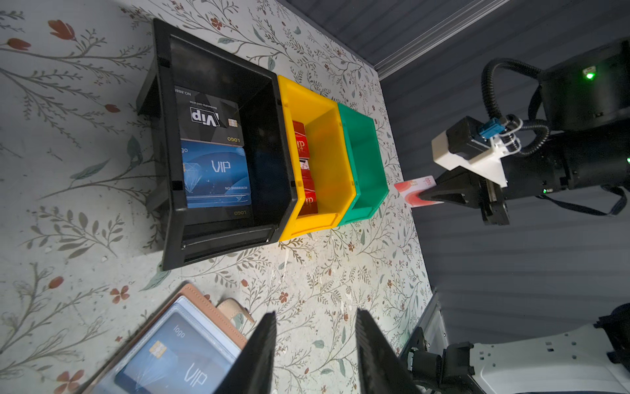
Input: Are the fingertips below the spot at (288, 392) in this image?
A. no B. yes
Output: A
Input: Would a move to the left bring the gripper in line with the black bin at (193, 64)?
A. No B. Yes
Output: B
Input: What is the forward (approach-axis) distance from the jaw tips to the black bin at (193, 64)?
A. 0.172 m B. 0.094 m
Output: A
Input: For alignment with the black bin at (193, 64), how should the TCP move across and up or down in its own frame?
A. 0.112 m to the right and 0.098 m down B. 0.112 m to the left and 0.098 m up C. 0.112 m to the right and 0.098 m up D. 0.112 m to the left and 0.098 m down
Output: B
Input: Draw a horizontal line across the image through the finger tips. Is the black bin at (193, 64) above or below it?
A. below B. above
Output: B
